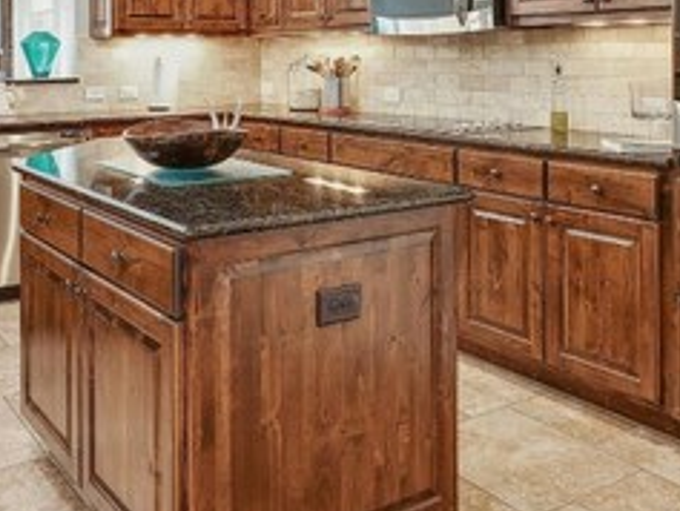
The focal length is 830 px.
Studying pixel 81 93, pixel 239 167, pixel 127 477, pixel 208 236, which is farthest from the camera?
pixel 81 93

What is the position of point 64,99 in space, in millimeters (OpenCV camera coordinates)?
(-1735, -974, 4942)

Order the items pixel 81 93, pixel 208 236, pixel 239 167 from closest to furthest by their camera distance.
pixel 208 236, pixel 239 167, pixel 81 93

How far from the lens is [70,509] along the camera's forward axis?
2471mm

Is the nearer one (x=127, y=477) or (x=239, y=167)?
(x=127, y=477)

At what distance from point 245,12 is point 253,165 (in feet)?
9.81

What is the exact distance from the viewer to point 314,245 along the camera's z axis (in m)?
1.93

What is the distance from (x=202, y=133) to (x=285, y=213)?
0.54m

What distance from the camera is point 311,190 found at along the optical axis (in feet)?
6.99

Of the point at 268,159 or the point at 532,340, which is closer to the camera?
the point at 268,159

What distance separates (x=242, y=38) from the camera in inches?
220

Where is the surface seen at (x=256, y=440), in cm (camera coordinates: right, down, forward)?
(-20, 40, 193)

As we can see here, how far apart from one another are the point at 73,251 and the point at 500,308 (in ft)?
6.35

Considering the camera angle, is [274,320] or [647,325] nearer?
[274,320]

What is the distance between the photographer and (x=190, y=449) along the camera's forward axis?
181cm

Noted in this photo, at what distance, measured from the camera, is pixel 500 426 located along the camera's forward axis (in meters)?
3.22

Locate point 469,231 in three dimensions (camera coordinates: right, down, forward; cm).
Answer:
(51, -12, 363)

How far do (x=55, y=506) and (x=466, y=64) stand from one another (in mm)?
3012

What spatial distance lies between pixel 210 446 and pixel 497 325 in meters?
2.00

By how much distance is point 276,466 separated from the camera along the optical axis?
1.98 metres

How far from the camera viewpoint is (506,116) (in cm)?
427

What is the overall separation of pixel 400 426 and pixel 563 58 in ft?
7.83

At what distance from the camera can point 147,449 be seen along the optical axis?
197 cm
